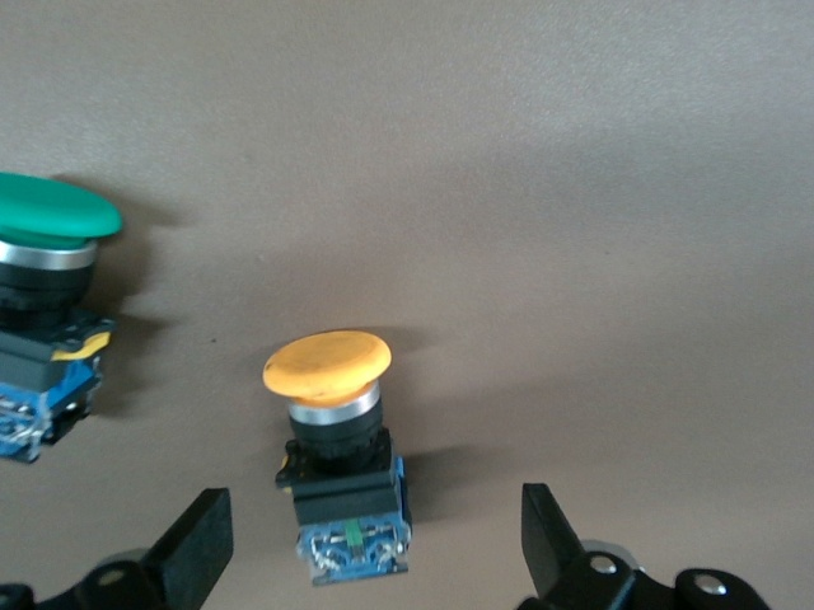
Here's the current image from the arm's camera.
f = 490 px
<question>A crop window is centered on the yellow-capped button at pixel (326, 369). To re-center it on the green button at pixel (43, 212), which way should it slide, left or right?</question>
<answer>left</answer>
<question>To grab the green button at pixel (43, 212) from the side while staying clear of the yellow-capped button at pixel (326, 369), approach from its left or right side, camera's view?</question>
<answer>left</answer>
